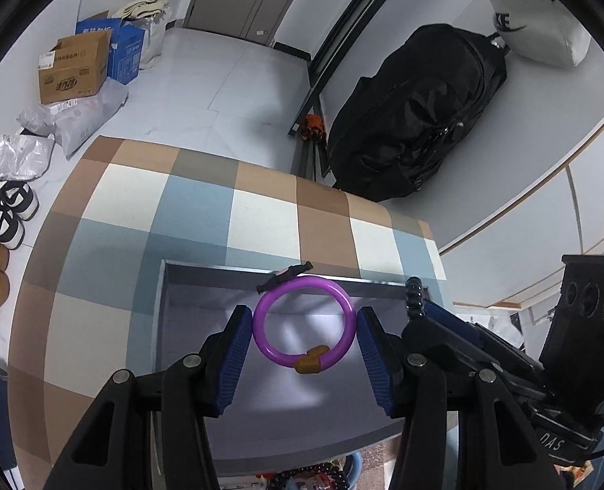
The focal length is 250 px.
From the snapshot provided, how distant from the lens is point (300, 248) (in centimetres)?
22.2

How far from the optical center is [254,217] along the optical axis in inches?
8.56

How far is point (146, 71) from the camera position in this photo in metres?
0.884

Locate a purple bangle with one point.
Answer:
[265,306]

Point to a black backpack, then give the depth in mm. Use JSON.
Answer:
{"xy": [417, 117], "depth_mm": 348}

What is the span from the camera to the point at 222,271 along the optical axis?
115 mm

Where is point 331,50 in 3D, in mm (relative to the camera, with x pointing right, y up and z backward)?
(220, 1487, -1475)

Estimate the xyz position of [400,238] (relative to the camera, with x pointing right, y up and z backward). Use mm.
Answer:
(122, 9, -293)

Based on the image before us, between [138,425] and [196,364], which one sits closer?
[138,425]

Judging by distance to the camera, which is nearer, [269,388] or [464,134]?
[269,388]

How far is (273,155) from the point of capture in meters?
0.940

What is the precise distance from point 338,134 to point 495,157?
35.0 centimetres

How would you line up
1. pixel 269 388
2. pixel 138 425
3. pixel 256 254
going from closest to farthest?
pixel 138 425 → pixel 269 388 → pixel 256 254

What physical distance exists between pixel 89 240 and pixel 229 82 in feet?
4.378

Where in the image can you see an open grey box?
[165,299]

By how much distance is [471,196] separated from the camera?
372mm

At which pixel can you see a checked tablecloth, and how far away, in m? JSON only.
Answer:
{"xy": [198, 203], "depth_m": 0.197}

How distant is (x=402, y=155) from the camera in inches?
16.13

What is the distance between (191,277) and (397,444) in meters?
0.213

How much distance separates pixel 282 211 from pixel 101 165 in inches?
7.23

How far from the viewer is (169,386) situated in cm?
5.9
